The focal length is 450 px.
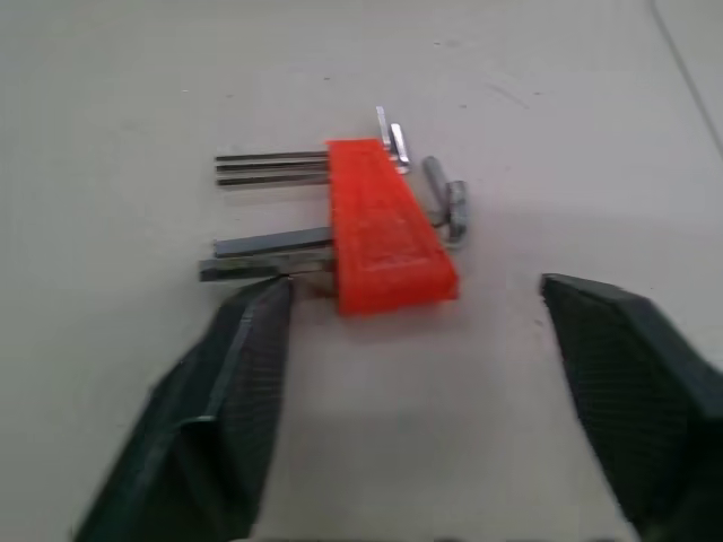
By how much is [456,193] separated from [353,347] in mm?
51

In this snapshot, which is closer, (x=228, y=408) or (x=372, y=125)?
(x=228, y=408)

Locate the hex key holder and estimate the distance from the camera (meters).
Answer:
(384, 227), 0.106 meters

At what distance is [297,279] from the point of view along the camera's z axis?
10.9 cm

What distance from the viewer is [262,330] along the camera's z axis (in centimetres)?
7.5

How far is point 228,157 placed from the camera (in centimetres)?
12.2

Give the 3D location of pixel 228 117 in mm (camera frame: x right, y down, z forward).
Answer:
(-37, -43, 127)

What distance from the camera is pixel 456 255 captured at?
0.12 metres

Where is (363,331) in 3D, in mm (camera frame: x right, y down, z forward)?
(1, 15, 105)

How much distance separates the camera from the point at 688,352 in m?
0.06

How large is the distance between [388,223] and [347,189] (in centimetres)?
1.4

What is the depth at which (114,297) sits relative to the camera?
10.0 centimetres

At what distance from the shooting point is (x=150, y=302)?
0.333 ft

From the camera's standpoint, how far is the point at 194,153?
0.398 feet

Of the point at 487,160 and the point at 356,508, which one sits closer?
the point at 356,508

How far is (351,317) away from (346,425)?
2.6 centimetres

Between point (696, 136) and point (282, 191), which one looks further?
point (696, 136)

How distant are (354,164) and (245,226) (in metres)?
0.03
